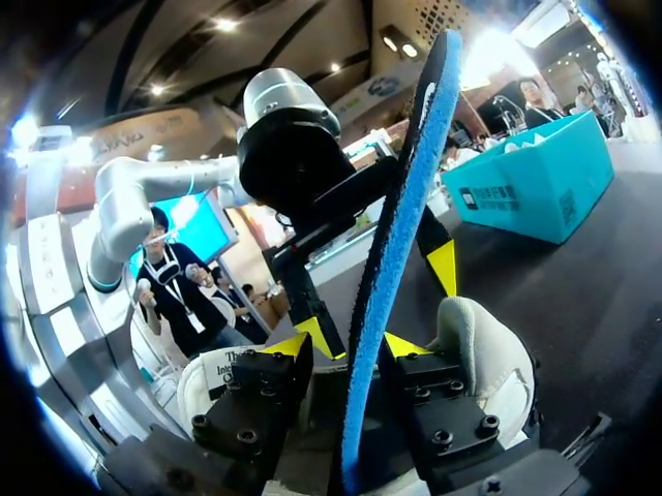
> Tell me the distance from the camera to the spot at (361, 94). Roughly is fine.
526 centimetres
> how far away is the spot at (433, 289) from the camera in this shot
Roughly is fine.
34 centimetres
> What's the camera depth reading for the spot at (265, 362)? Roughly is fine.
8 centimetres
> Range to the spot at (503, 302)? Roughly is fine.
20 centimetres
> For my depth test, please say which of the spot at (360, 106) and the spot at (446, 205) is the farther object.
the spot at (360, 106)
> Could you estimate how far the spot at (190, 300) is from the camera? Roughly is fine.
94 centimetres
